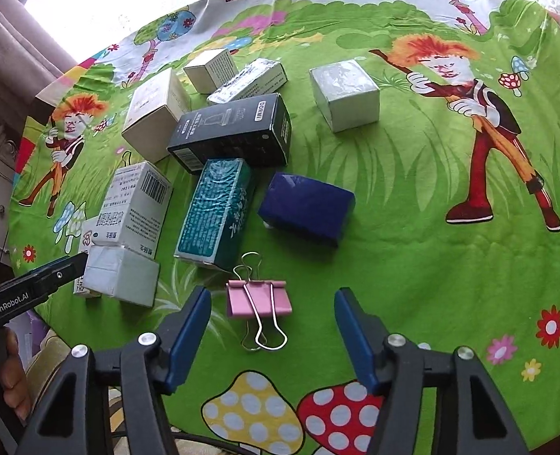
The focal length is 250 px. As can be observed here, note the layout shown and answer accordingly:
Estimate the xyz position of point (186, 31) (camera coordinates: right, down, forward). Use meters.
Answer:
(-0.190, -0.405, 0.369)

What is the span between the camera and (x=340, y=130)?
17.7cm

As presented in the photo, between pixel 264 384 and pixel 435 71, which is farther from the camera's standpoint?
pixel 435 71

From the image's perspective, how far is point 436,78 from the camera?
0.579 ft

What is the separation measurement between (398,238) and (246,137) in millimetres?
111

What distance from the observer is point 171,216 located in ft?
0.61

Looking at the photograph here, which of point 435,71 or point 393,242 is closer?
point 393,242

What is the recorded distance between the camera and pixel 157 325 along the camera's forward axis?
15.4 centimetres

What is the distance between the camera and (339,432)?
10.0cm

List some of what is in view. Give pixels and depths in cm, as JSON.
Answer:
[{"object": "white cube", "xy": [344, 94], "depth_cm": 14.8}, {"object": "pink binder clip", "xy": [259, 301], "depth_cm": 12.3}, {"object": "black box", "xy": [233, 135], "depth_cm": 14.8}, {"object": "teal box", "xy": [217, 216], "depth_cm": 14.1}, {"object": "dark blue box", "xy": [306, 208], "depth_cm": 13.2}]

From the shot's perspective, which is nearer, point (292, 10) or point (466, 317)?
point (466, 317)

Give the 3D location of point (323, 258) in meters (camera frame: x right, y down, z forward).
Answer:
(0.025, 0.018, 0.144)

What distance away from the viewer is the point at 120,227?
0.15 m

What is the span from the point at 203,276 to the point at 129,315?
0.256 feet

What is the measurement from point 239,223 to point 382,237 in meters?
0.09

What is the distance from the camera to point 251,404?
0.390 ft

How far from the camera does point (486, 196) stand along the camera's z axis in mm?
126
